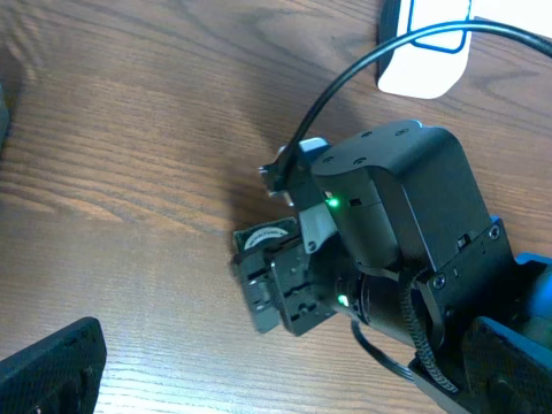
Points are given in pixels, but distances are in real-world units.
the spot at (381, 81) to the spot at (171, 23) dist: 24.6 cm
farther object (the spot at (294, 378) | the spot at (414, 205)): the spot at (294, 378)
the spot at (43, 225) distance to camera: 34.8 cm
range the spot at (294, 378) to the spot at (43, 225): 28.2 cm
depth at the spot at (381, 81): 43.6 cm
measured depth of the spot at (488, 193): 46.0 cm
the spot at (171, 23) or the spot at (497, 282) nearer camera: the spot at (497, 282)
